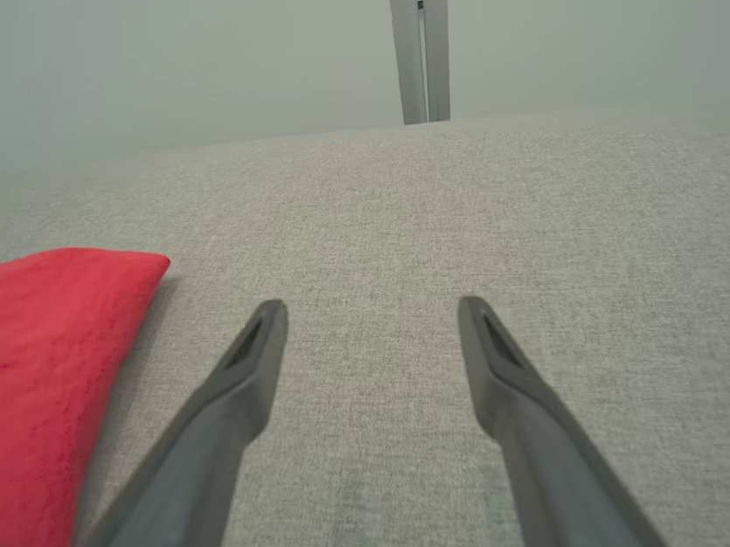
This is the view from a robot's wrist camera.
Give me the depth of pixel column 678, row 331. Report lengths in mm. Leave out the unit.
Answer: 174
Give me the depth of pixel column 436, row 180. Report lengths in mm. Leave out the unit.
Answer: 286
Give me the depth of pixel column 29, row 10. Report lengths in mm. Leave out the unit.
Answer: 641
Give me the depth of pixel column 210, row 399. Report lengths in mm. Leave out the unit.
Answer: 77
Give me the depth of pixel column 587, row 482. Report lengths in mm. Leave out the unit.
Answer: 63
